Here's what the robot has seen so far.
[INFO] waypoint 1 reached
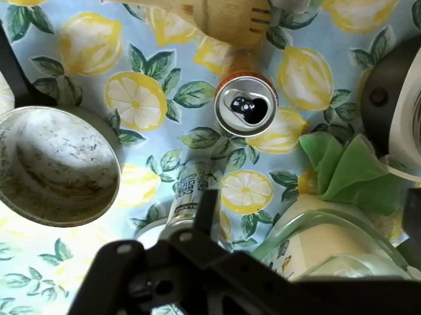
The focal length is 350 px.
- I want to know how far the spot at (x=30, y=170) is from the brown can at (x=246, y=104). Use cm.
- 35.5cm
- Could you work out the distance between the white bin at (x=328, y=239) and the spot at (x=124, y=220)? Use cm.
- 31.0cm
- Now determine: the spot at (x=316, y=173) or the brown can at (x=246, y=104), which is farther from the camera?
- The spot at (x=316, y=173)
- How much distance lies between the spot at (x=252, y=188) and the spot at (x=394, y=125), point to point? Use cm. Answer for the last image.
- 20.9cm
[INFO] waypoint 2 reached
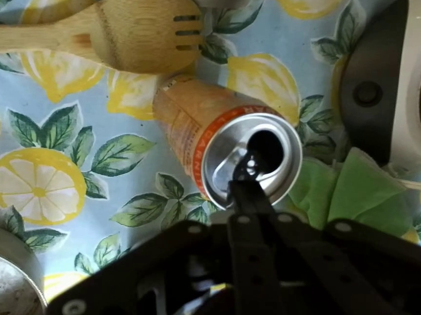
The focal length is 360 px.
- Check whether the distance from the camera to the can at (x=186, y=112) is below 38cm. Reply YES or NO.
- YES
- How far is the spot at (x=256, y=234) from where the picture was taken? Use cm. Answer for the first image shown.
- 53.2cm
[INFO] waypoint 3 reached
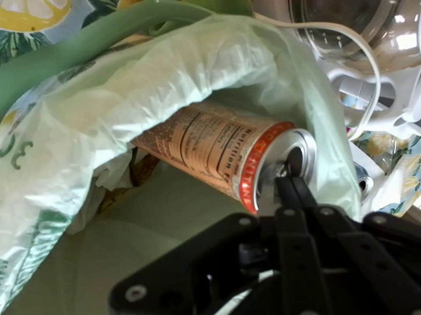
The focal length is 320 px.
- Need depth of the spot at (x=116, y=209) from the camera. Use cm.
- 35.4cm
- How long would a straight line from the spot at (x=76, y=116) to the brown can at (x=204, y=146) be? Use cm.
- 6.6cm
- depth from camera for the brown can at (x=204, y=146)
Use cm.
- 17.6cm
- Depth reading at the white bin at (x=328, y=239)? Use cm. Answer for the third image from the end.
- 35.6cm
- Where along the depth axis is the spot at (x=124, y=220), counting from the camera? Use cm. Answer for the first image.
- 53.5cm
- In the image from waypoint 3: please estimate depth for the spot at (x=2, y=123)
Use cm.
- 23.9cm
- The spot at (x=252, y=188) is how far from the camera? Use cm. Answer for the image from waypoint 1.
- 50.1cm
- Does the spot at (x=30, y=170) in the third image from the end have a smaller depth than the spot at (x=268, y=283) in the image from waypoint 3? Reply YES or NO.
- NO
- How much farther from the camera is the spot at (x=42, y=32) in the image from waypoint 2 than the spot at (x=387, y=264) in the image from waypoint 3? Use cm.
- 16.9cm
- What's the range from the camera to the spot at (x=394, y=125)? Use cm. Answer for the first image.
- 40.1cm
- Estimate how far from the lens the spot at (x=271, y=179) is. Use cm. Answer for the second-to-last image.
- 18.7cm
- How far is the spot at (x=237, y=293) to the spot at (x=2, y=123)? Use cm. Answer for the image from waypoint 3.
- 21.2cm
